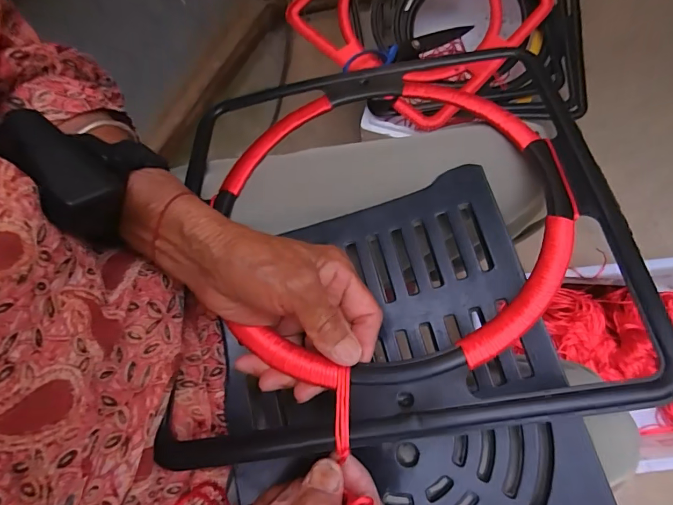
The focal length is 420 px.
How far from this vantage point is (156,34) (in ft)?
2.381

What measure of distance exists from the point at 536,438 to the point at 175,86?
2.620 feet

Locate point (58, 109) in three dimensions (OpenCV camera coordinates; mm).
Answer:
(-167, -87, 275)

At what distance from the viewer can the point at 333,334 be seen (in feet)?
0.832

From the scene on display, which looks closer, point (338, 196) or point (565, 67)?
point (338, 196)

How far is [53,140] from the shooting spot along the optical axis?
246mm

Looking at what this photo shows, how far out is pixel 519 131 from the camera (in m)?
0.322

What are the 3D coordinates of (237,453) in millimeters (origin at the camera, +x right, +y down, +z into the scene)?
(-57, 119, 257)

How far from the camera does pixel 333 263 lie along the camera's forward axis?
0.268 meters

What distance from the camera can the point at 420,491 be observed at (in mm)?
279

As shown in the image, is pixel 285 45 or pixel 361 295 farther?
pixel 285 45

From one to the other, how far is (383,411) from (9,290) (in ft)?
0.617

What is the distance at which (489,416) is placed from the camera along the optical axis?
0.746ft

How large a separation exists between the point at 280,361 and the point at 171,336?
0.072m

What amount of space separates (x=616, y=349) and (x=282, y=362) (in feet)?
1.946

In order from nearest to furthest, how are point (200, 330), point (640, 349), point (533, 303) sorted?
point (533, 303) → point (200, 330) → point (640, 349)

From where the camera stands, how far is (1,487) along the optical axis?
0.589 feet

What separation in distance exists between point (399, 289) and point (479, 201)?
0.298 ft

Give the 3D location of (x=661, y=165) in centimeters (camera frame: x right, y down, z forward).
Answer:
(64.3, -17.2, 76.9)

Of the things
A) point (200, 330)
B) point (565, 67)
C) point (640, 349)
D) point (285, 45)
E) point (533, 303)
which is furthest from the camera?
point (285, 45)

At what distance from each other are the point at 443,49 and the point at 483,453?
78.9 cm

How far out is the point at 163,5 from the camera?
2.300 feet

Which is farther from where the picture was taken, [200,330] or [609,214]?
[200,330]
